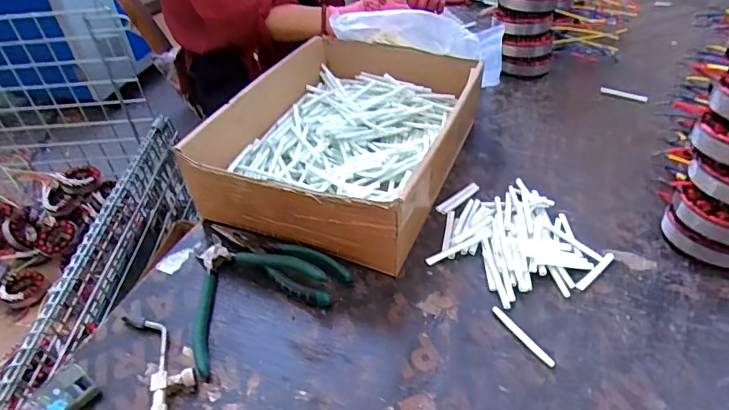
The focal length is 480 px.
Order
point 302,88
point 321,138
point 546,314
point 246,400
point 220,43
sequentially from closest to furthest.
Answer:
point 246,400
point 546,314
point 321,138
point 302,88
point 220,43

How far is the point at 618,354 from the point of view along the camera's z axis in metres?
0.383

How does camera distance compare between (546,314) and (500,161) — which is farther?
(500,161)

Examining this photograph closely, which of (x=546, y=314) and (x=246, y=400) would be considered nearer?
(x=246, y=400)

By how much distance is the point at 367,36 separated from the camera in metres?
0.676

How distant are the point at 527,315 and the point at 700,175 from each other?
0.196 m

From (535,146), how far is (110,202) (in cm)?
74.0

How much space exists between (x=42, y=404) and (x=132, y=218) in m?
0.634

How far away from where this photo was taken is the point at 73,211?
1.136 meters

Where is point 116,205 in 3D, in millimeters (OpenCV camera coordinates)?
(-464, 1, 894)

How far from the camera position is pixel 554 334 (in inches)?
15.68

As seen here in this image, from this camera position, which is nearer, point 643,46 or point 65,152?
point 643,46

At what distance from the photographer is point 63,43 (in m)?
1.069

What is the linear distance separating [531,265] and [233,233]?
29.4 centimetres

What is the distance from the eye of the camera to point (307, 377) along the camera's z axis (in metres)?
0.378

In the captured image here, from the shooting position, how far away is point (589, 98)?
694 millimetres

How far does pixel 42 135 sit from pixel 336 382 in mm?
1506

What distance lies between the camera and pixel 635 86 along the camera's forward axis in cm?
71.3

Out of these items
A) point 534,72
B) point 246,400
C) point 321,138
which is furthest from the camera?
point 534,72

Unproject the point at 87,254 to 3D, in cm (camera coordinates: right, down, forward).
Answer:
(-46.4, 8.3, 80.0)

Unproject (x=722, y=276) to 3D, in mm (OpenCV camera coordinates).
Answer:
(329, 65, 439)

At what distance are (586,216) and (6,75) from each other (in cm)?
116.5

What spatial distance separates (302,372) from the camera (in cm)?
38.3
